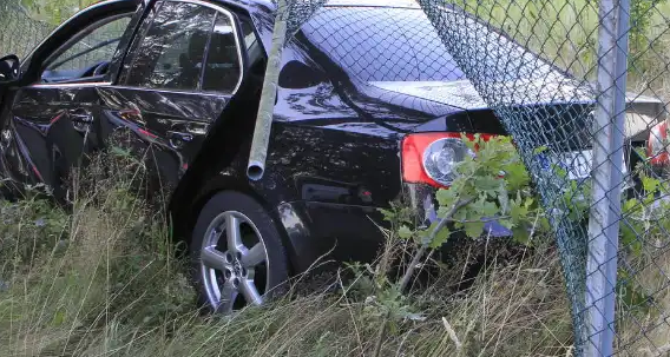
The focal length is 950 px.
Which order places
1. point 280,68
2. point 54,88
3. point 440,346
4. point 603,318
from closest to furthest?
point 603,318
point 440,346
point 280,68
point 54,88

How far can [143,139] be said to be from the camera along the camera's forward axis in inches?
175

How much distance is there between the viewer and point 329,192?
3.50 metres

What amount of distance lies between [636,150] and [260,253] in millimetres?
1590

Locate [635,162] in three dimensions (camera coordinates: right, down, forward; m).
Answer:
(1.15, -0.06, 3.55)

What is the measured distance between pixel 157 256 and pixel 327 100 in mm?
1129

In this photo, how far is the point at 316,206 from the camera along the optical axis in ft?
11.6

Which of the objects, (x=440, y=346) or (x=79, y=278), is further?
(x=79, y=278)

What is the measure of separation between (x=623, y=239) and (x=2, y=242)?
9.99 ft

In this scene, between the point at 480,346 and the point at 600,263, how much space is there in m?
0.83

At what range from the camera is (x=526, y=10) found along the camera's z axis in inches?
104

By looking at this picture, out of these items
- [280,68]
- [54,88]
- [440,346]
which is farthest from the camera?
[54,88]

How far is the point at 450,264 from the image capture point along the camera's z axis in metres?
3.23

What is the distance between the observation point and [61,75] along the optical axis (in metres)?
5.39

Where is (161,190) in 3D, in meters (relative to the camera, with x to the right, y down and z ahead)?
(-0.77, 0.05, 4.33)

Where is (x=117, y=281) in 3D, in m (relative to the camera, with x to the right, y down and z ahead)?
(-0.92, 0.43, 4.16)

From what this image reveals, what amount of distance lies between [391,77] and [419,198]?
0.73 metres

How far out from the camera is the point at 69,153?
5.00 meters

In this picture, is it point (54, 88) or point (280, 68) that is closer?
point (280, 68)

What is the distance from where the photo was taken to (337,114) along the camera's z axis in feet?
11.7

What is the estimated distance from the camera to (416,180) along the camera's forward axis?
324cm

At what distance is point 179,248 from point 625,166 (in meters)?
2.35

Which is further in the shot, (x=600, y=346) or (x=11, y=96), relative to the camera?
(x=11, y=96)
